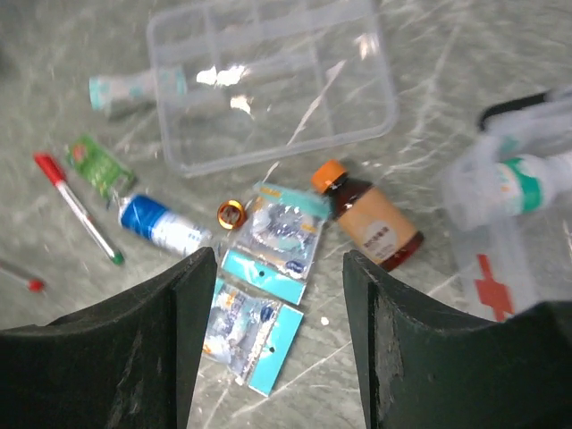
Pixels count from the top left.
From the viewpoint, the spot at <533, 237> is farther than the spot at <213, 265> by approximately 6 inches.
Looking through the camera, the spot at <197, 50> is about 14 inches away.
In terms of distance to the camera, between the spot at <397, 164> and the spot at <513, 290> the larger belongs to the spot at <397, 164>.
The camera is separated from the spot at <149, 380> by 3 inches.
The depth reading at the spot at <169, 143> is 13 inches.
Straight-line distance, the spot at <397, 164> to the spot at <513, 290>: 6 inches.
